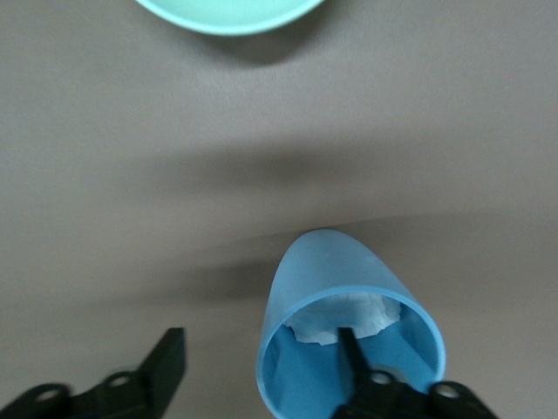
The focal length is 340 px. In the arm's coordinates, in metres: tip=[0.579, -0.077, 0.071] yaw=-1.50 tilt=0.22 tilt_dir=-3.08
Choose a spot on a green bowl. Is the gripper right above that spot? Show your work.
Green bowl: at (231, 17)
Going straight down, the gripper lands at: (260, 341)
Gap right in the picture ≈ -0.013 m
Gap up in the picture ≈ 0.152 m
Picture right, in the arm's axes = (cos(yaw), sin(yaw)) = (cos(-1.50), sin(-1.50)) = (0.071, -0.997)
Picture up, in the arm's axes = (-sin(yaw), cos(yaw)) = (0.997, 0.071)
Move = gap right × picture right + gap up × picture up = -0.013 × (0.071, -0.997) + 0.152 × (0.997, 0.071) = (0.151, 0.024) m
Goal = tip + move = (0.579, -0.077) + (0.151, 0.024) = (0.730, -0.053) m
Distance to move = √(0.151² + 0.024²) = 0.153 m
Lined up (within 0.02 m)? 0.153 ≥ 0.02, so no
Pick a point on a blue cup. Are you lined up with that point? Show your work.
Blue cup: at (326, 264)
Going straight down, the gripper lands at: (260, 341)
Gap right in the picture ≈ 0.032 m
Gap up in the picture ≈ 0.039 m
Picture right, in the arm's axes = (cos(yaw), sin(yaw)) = (cos(-1.50), sin(-1.50)) = (0.071, -0.997)
Picture up, in the arm's axes = (-sin(yaw), cos(yaw)) = (0.997, 0.071)
Move = gap right × picture right + gap up × picture up = 0.032 × (0.071, -0.997) + 0.039 × (0.997, 0.071) = (0.041, -0.029) m
Goal = tip + move = (0.579, -0.077) + (0.041, -0.029) = (0.620, -0.106) m
Distance to move = √(0.041² + (-0.029)²) = 0.050 m
Lined up (within 0.02 m)? 0.050 ≥ 0.02, so no
